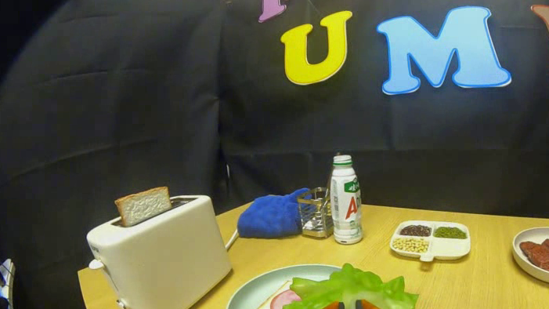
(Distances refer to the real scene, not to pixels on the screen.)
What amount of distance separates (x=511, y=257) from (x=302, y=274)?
0.382 meters

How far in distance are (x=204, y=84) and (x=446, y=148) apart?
1133 millimetres

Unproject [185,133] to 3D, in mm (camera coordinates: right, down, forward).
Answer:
(-435, -128, 1189)

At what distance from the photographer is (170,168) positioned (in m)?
1.133

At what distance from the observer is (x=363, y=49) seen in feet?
2.340

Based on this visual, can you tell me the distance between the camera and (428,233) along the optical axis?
44.2 cm

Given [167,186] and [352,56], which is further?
[167,186]

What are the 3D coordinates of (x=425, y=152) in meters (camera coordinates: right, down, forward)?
(0.392, -0.019, 0.594)

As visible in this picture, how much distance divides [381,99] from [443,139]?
226mm

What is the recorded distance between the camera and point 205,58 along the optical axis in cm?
123.9

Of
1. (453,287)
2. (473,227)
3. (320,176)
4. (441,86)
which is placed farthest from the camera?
(320,176)

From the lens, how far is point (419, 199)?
617mm

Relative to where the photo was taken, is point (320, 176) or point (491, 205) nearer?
point (491, 205)

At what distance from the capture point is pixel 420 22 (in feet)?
1.851

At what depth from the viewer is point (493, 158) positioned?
0.463 m

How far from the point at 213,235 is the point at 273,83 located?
0.764 meters

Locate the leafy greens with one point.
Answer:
(352, 290)

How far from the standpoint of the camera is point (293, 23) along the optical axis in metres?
0.933

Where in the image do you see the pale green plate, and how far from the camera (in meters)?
[251,296], 0.312 meters
